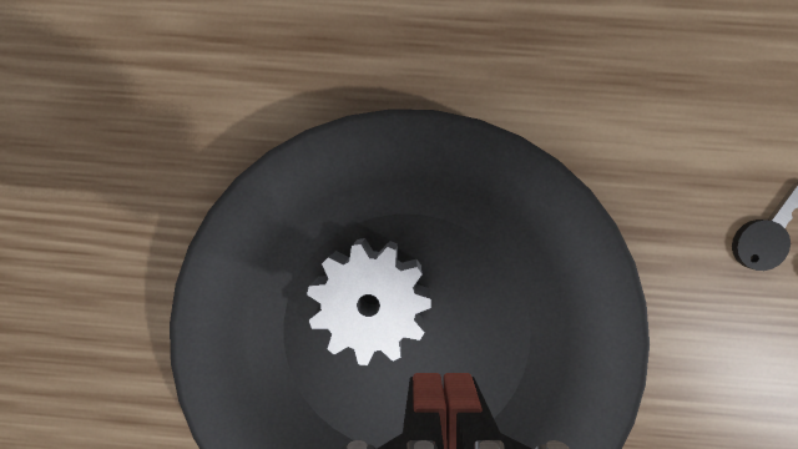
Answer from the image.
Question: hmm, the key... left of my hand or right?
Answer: right

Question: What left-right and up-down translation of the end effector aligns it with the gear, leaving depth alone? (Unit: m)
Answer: left: 0.031m, up: 0.011m

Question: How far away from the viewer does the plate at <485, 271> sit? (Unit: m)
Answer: approximately 0.200m

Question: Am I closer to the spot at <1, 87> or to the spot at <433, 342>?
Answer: the spot at <433, 342>

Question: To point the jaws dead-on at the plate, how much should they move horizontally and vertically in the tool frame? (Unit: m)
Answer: right: 0.026m, up: 0.027m

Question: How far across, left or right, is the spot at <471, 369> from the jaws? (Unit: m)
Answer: right: 0.020m

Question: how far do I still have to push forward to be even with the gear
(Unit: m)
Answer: approximately 0.050m

